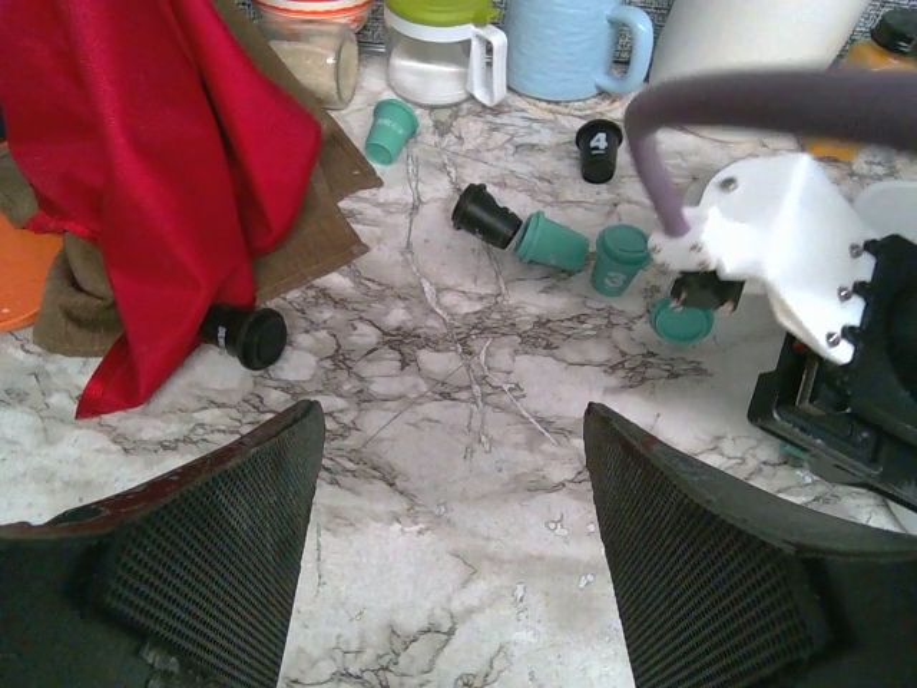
> Which sideways move, left or right, gets the gripper away from the brown cloth at x=78, y=323?
right
> Horizontally, is the gripper on the left of the red cloth at x=158, y=149? (yes/no)
no
> From the red cloth at x=158, y=149, which vertical direction in the image leads to the brown cloth at x=78, y=323? Say up or down.
down
> Does the gripper undershoot the red cloth at x=158, y=149 with its fingertips when it advances 0.4 m in its pointing direction? (yes/no)
no
